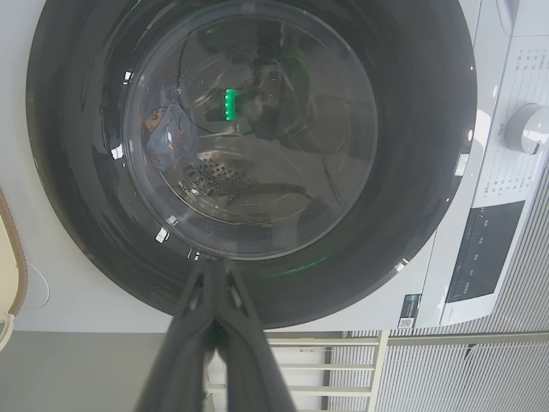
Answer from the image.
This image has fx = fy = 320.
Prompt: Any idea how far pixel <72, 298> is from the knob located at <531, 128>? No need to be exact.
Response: Around 682 mm.

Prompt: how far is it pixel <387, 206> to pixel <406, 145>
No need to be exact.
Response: 72 mm or so.

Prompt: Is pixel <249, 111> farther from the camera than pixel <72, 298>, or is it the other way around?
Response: Pixel <72, 298>.

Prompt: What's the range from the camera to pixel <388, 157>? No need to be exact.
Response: 389 mm or so.

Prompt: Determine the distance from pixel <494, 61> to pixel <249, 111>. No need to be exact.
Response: Just about 286 mm.

